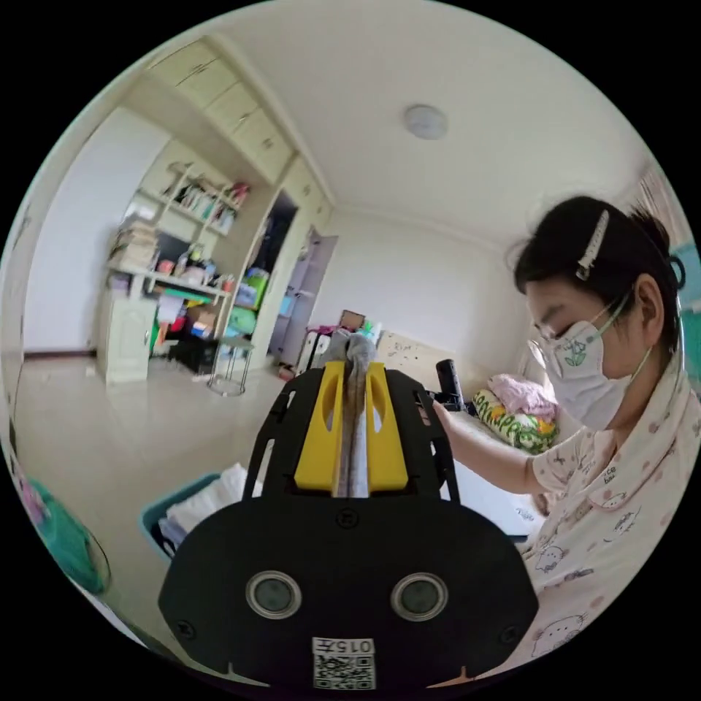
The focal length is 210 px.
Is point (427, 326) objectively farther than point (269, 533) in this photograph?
Yes

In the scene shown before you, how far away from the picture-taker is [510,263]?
8.721ft

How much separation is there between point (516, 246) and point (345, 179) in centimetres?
282.3

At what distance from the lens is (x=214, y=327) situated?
2077 millimetres

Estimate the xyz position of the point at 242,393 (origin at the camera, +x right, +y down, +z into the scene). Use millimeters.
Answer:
(-1288, 414, 2179)

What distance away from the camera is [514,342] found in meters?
2.691

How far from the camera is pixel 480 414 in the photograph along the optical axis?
223.1 centimetres

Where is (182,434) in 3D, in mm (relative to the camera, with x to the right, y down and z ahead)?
(-1265, 575, 1154)

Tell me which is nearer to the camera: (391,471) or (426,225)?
(391,471)

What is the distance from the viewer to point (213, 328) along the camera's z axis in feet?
6.814

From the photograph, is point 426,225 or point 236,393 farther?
point 426,225

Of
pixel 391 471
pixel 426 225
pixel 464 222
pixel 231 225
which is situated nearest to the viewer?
pixel 391 471

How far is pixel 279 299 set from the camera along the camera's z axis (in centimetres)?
299.3

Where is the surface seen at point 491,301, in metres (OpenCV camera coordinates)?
(2.223, -0.888, 2.769)

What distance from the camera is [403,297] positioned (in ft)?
10.067

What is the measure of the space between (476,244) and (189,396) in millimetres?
4475

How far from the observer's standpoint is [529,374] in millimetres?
2186

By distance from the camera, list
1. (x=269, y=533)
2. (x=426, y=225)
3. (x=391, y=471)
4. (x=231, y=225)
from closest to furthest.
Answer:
(x=269, y=533), (x=391, y=471), (x=231, y=225), (x=426, y=225)

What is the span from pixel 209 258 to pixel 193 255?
53.7cm

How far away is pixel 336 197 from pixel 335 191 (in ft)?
0.606

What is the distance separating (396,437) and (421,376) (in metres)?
3.049

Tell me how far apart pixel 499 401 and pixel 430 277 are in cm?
207.8

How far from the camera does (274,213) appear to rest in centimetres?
233.0
